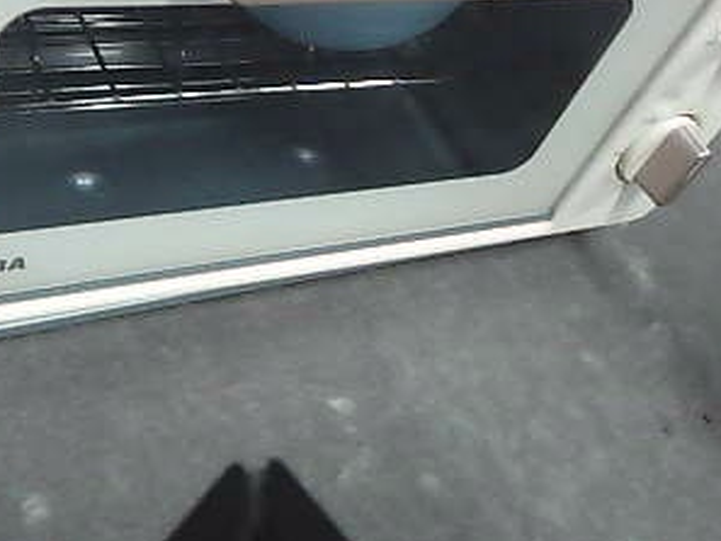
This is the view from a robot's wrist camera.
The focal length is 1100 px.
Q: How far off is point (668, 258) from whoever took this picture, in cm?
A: 57.5
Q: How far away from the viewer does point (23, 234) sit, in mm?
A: 341
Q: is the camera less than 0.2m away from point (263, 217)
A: No.
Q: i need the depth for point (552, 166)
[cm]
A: 46.6
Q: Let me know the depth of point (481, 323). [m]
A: 0.494
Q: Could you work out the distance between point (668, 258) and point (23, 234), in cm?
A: 35.1
